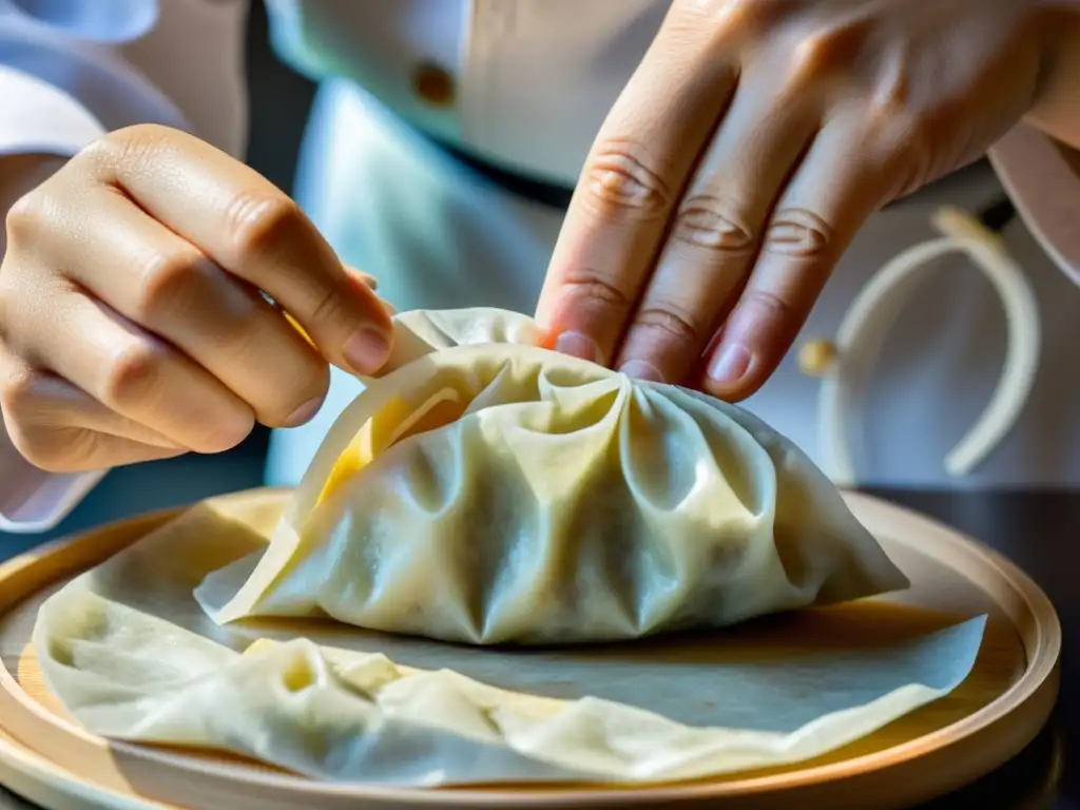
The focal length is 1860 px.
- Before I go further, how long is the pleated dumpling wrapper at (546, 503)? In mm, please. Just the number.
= 140
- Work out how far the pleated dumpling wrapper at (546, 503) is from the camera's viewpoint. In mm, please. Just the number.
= 386
